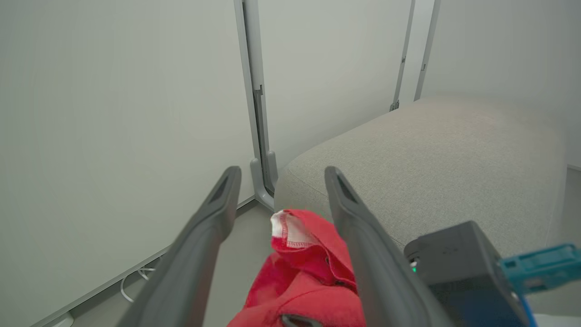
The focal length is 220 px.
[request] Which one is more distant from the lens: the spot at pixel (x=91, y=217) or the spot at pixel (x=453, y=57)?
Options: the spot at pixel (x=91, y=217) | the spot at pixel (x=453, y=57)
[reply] the spot at pixel (x=453, y=57)
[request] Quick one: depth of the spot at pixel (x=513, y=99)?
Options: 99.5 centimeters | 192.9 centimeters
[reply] 99.5 centimeters
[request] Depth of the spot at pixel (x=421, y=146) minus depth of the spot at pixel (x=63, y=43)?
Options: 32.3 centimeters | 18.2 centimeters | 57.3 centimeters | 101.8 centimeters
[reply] 18.2 centimeters
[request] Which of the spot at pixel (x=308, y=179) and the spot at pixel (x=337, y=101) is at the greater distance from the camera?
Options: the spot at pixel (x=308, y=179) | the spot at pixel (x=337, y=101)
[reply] the spot at pixel (x=337, y=101)
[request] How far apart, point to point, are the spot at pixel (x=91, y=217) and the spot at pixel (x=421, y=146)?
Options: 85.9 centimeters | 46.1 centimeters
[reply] 85.9 centimeters
